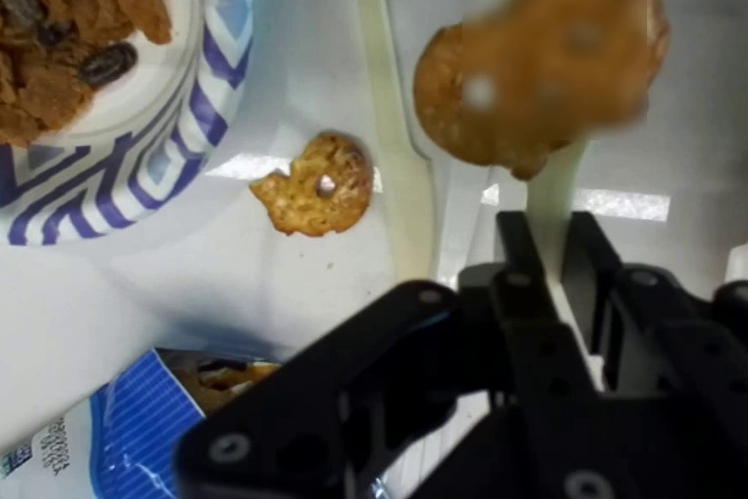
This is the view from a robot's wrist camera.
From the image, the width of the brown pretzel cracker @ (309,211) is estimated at four centimetres.
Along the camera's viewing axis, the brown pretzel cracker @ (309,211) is twenty-two centimetres out.
